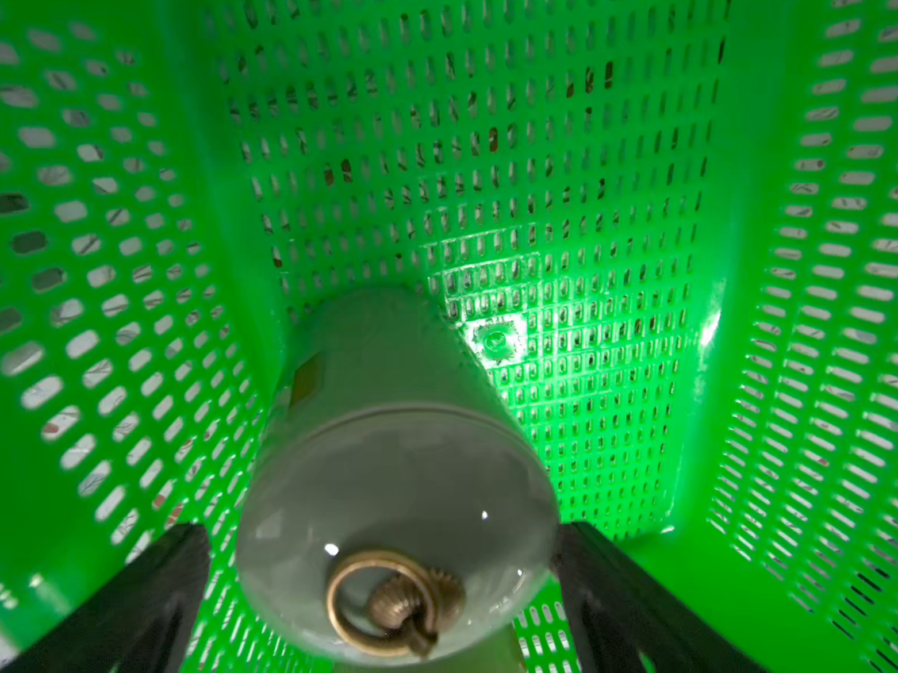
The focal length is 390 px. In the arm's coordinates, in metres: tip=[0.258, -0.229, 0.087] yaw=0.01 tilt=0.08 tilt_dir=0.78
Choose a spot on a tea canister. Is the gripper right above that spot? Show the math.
Tea canister: at (391, 461)
Where the gripper would land: (392, 542)
Error right in the picture ≈ -0.001 m
Error up in the picture ≈ 0.030 m
Picture right, in the arm's axes = (cos(yaw), sin(yaw)) = (cos(0.01), sin(0.01)) = (1.000, 0.010)
Picture up, in the arm's axes = (-sin(yaw), cos(yaw)) = (-0.010, 1.000)
Move = error right × picture right + error up × picture up = -0.001 × (1.000, 0.010) + 0.030 × (-0.010, 1.000) = (-0.001, 0.030) m
New position = tip + move = (0.258, -0.229) + (-0.001, 0.030) = (0.257, -0.199) m
Length of the move = √((-0.001)² + 0.030²) = 0.030 m
Lined up (within 0.02 m)? 0.030 ≥ 0.02, so no
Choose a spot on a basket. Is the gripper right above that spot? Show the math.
Basket: at (581, 162)
Where the gripper would land: (392, 542)
Error right in the picture ≈ 0.074 m
Error up in the picture ≈ 0.078 m
Picture right, in the arm's axes = (cos(yaw), sin(yaw)) = (cos(0.01), sin(0.01)) = (1.000, 0.010)
Picture up, in the arm's axes = (-sin(yaw), cos(yaw)) = (-0.010, 1.000)
Move = error right × picture right + error up × picture up = 0.074 × (1.000, 0.010) + 0.078 × (-0.010, 1.000) = (0.073, 0.079) m
New position = tip + move = (0.258, -0.229) + (0.073, 0.079) = (0.331, -0.150) m
Length of the move = √(0.073² + 0.079²) = 0.108 m
Lined up (within 0.02 m)? 0.108 ≥ 0.02, so no
